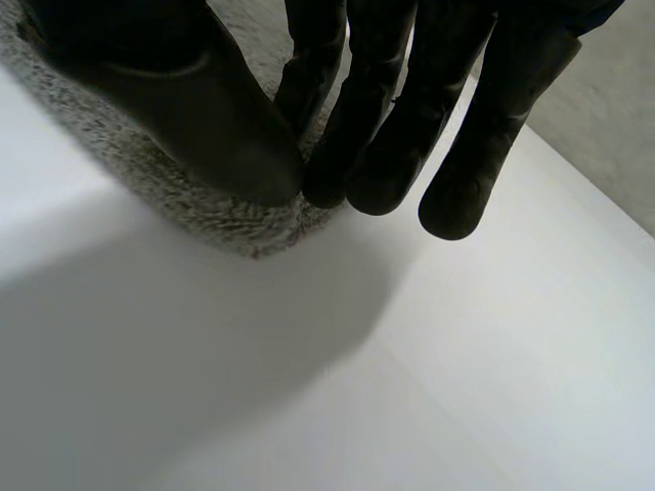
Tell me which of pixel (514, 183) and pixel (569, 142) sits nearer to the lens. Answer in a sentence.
The closer one is pixel (514, 183).
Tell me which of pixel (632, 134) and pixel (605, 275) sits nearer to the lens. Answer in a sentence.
The closer one is pixel (605, 275).
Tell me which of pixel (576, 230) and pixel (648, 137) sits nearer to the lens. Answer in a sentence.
The closer one is pixel (576, 230).
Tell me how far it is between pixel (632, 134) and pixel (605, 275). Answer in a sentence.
They're about 31.6 centimetres apart.
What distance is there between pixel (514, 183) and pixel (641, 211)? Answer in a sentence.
The distance is about 30.0 centimetres.
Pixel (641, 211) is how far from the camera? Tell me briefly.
Roughly 53.9 centimetres.
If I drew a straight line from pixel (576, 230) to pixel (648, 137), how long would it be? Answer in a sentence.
The distance is about 26.3 centimetres.
